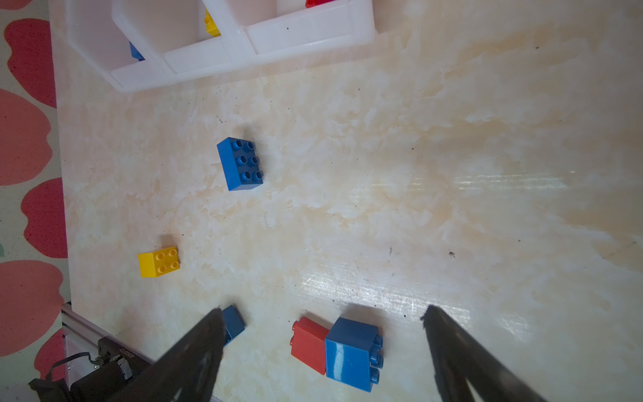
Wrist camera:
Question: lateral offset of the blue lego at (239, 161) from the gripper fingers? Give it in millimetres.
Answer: left by 81 mm

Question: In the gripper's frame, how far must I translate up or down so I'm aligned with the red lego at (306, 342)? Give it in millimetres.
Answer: down by 133 mm

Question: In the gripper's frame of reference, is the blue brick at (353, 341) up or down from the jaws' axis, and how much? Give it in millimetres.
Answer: down by 100 mm

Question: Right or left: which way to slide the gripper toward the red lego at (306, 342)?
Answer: left

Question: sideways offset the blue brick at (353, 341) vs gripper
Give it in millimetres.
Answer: right by 27 mm

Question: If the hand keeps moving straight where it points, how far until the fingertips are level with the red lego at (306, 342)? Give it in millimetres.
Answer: 72 mm

